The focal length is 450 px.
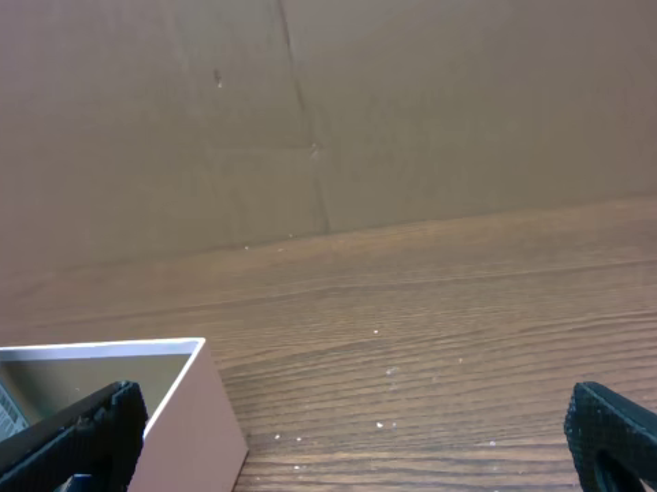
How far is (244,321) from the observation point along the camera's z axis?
483mm

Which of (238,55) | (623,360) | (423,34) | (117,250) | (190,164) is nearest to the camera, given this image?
(623,360)

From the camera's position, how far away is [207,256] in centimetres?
66.0

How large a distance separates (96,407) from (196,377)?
0.633ft

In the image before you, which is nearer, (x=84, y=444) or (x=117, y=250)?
(x=84, y=444)

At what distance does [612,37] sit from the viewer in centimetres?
48.8

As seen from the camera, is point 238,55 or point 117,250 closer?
point 238,55

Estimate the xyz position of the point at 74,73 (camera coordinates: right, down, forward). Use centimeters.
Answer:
(-32.7, -22.4, 58.4)

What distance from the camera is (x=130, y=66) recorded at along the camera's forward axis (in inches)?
22.47

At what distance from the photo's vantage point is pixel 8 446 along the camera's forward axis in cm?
6.8

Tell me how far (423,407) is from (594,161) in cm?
42.1

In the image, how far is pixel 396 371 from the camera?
0.368m

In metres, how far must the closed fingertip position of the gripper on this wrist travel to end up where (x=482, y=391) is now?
0.269

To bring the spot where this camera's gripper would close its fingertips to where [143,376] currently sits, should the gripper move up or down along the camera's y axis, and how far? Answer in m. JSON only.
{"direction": "down", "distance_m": 0.054}

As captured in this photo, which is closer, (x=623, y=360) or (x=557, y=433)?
(x=557, y=433)

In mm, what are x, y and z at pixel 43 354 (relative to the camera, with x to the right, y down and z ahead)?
(-196, 75, 313)

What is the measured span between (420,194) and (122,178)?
0.422 meters

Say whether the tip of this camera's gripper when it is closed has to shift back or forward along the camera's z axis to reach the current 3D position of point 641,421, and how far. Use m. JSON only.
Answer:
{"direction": "back", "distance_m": 0.024}

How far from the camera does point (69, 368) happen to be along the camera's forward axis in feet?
1.030

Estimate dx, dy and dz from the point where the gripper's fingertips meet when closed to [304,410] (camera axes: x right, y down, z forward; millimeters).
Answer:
(-23, 95, 254)

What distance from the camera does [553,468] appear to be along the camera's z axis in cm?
26.4

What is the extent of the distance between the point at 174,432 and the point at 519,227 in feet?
1.520

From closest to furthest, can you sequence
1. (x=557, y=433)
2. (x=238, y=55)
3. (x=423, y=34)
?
(x=557, y=433)
(x=423, y=34)
(x=238, y=55)

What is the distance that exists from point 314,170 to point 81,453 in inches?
21.49

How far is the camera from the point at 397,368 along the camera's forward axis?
37.0 centimetres

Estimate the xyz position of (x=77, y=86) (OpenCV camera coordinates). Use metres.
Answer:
(-0.327, -0.208, 0.591)

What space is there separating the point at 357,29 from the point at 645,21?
324 mm
